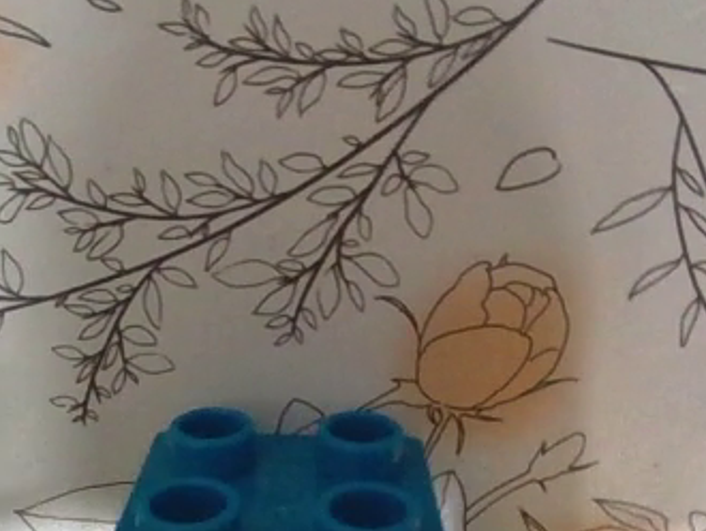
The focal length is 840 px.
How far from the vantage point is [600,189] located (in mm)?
92

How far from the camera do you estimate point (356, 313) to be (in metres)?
0.095

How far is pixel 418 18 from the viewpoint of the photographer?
3.43 inches

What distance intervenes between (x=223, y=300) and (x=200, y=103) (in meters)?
0.022

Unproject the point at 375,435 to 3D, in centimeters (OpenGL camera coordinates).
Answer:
(0.2, -1.9, -9.2)

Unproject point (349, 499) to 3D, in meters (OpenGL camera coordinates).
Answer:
(0.000, -0.022, -0.077)

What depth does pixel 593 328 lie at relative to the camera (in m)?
0.096

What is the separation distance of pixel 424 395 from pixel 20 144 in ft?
0.175

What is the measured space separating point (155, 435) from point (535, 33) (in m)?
0.062

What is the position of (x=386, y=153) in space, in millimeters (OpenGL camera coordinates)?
(3, 12, -90)

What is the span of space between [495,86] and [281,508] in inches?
1.90

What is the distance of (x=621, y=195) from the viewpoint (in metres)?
0.092

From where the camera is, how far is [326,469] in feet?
0.282

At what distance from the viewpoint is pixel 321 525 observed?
0.073 meters

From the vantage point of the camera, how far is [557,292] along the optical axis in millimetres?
95

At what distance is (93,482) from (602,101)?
2.87 inches

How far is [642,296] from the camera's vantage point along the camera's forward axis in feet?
0.313
